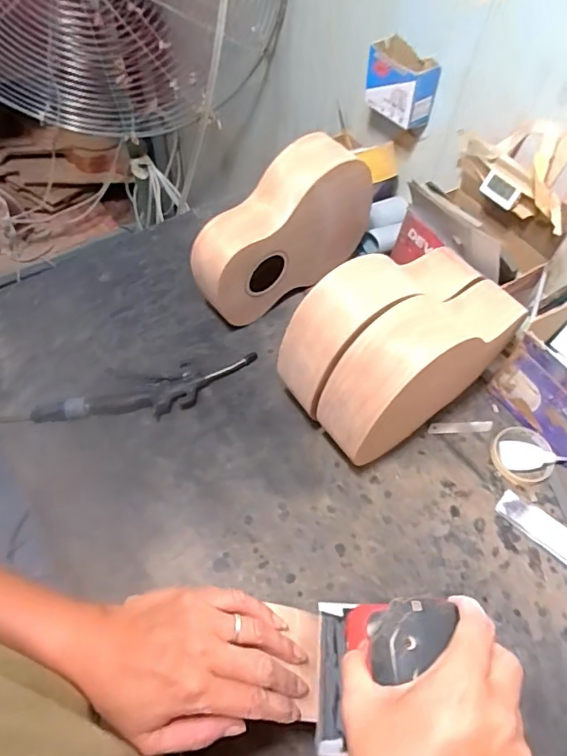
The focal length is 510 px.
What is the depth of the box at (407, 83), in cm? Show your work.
Endpoints: (402, 39), (402, 130)
Physical size ≈ 14.5 cm
Size in the image = 130 - 39 = 91 px
Depth = focal length · physical size / size in the image = 510 · 14.5 / 91 = 81.3 cm
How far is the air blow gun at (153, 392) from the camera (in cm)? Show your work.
Endpoints: (28, 416), (258, 358)
Physical size ≈ 34.6 cm
Size in the image = √((258 - 28)² + (416 - 358)²) = 237 px
Depth = focal length · physical size / size in the image = 510 · 34.6 / 237 = 74.5 cm
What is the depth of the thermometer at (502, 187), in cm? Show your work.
Endpoints: (484, 179), (516, 202)
Physical size ≈ 5.8 cm
Size in the image = √((516 - 484)² + (202 - 179)²) = 39 px
Depth = focal length · physical size / size in the image = 510 · 5.8 / 39 = 75.8 cm
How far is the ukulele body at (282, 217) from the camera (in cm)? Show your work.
Endpoints: (212, 308), (363, 161)
Physical size ≈ 32.5 cm
Size in the image = √((363 - 212)² + (308 - 161)²) = 211 px
Depth = focal length · physical size / size in the image = 510 · 32.5 / 211 = 78.6 cm
